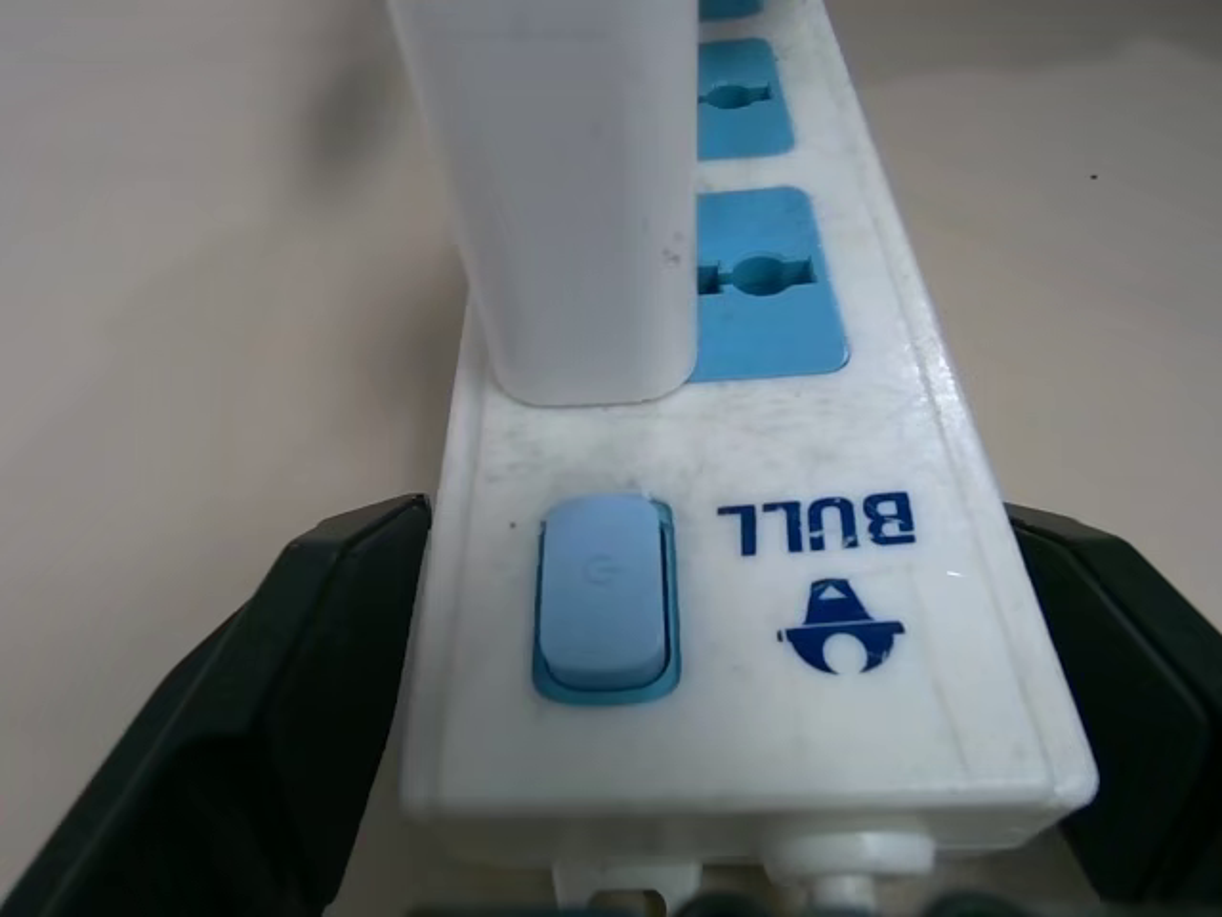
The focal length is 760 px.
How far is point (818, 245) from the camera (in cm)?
9.4
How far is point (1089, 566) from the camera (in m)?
0.073
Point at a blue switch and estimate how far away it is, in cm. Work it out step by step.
Location: (604, 606)
Edge pixels: (606, 495), (606, 703)
Apparent span = 703 - 495 = 208 px
Actual span ≈ 2.0 cm
Distance from the camera = focal length × actual span / apparent span = 760 × 2.0 / 208 = 7.3 cm
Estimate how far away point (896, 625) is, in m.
0.069
